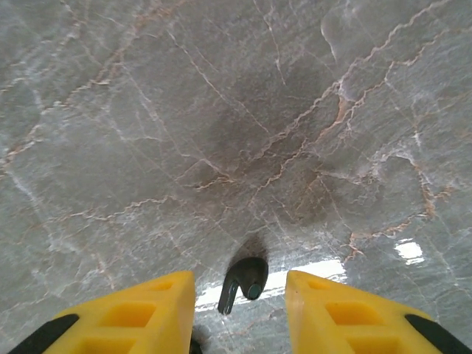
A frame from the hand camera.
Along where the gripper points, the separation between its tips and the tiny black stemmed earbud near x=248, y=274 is 1.5 cm.
